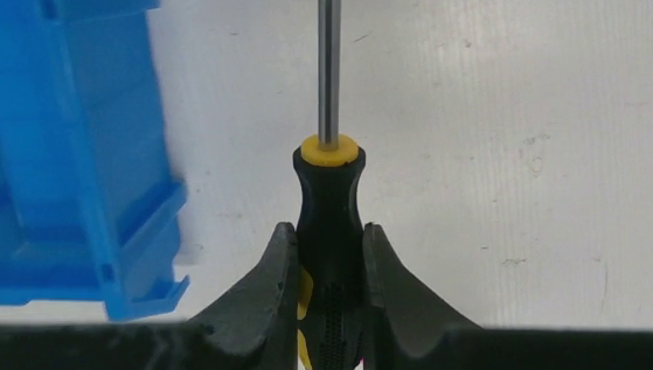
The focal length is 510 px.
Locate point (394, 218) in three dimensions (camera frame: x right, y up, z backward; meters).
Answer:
(0.049, -0.024, -0.365)

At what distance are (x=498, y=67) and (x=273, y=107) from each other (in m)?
0.149

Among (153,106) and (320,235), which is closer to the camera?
(320,235)

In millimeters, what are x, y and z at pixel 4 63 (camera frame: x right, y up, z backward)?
(-220, 83, -345)

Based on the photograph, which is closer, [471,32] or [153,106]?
[471,32]

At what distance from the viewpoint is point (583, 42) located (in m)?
0.305

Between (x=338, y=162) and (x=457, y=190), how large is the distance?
0.785 ft

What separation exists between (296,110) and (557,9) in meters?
0.176

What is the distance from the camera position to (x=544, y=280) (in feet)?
1.225

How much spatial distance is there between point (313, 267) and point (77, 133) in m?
0.165

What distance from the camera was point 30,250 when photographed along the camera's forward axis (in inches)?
15.28

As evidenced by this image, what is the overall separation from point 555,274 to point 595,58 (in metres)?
0.159

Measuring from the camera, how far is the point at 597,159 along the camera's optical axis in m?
0.333

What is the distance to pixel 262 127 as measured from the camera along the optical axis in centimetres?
34.8

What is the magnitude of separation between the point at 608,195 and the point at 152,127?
312 millimetres

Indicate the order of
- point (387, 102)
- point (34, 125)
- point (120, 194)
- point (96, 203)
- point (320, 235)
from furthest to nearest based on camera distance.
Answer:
point (34, 125)
point (387, 102)
point (120, 194)
point (96, 203)
point (320, 235)

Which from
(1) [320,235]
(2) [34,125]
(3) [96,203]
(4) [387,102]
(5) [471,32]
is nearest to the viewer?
(1) [320,235]

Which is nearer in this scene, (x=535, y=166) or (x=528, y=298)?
(x=535, y=166)

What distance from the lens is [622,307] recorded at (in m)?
0.377

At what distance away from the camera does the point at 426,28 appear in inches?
12.24

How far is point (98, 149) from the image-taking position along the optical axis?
0.846ft

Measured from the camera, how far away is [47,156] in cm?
37.0

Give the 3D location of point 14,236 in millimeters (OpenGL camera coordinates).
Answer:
(-236, -39, -386)
